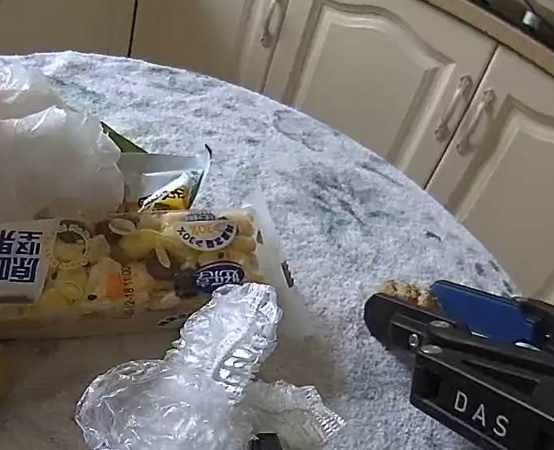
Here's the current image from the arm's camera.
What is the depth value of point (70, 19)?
113.9 centimeters

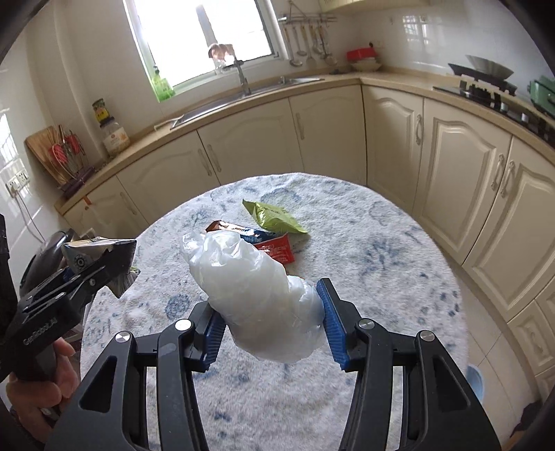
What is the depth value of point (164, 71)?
103.5 centimeters

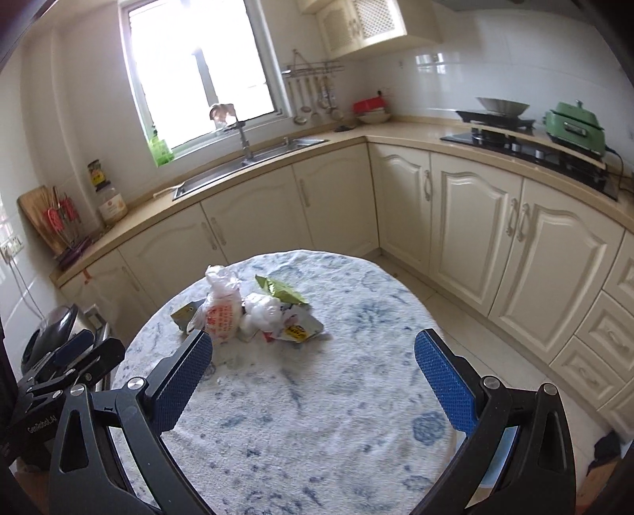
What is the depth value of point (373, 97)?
153.0 centimeters

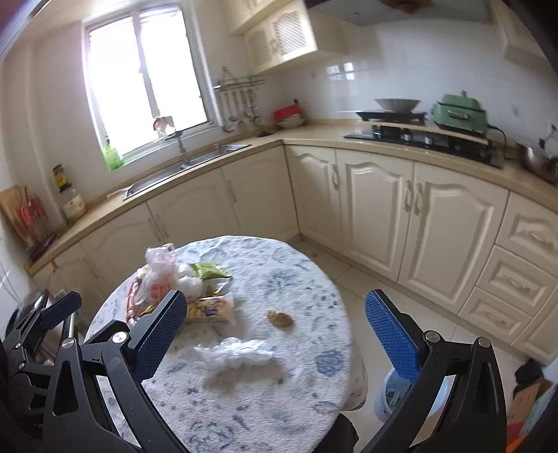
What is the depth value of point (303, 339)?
27.9 centimeters

